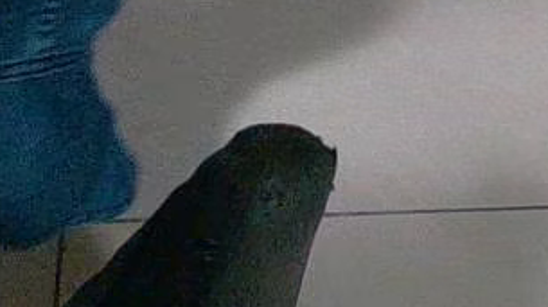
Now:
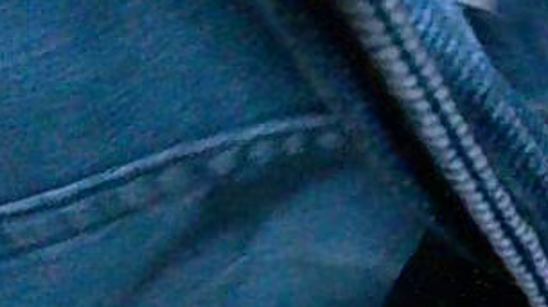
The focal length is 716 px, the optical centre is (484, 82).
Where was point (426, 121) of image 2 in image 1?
moved
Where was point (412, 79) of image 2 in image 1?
out of view
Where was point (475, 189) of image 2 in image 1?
moved
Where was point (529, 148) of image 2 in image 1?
on the gripper
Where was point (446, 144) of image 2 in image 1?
moved
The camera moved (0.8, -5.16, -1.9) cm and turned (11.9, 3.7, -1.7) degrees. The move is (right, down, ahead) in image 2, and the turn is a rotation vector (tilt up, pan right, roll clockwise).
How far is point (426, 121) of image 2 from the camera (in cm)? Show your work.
In image 1: it moved, so can't triangulate
Estimated depth ≈ 5.5 cm
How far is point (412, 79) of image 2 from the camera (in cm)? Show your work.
In image 1: out of view, so can't triangulate
Estimated depth ≈ 5.4 cm
